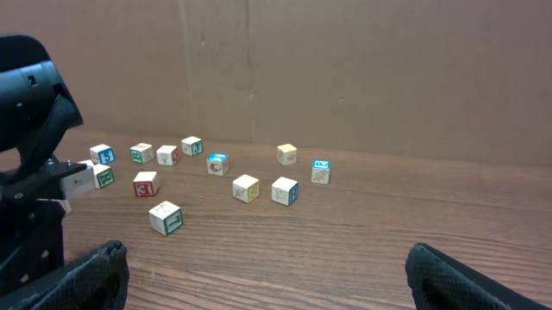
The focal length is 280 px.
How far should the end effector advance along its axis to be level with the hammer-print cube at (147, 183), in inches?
12.3 inches
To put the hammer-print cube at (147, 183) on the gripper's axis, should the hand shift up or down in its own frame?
Down
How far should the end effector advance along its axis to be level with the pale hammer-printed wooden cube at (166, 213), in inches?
8.9 inches
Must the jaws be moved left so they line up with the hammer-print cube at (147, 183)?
Yes
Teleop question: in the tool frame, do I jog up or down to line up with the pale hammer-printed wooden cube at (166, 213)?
Down
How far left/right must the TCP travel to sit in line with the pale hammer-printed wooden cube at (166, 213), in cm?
Left 14.2 centimeters
